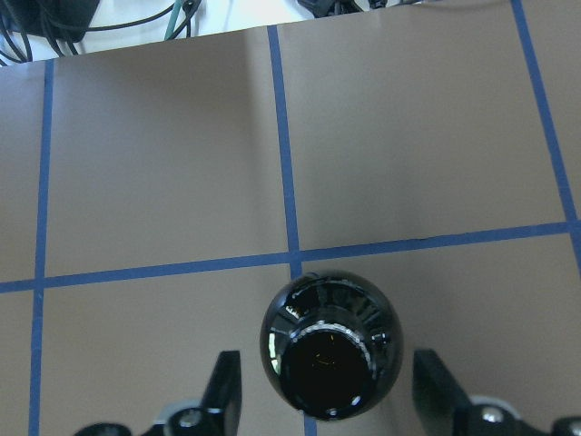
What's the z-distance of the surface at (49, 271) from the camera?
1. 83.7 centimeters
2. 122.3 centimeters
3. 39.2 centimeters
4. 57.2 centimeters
3. 39.2 centimeters
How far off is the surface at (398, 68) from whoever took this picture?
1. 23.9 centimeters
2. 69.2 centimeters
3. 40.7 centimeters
3. 40.7 centimeters
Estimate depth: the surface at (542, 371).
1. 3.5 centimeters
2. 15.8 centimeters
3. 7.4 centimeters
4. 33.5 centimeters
4. 33.5 centimeters
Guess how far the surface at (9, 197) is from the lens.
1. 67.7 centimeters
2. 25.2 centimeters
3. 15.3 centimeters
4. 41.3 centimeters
4. 41.3 centimeters
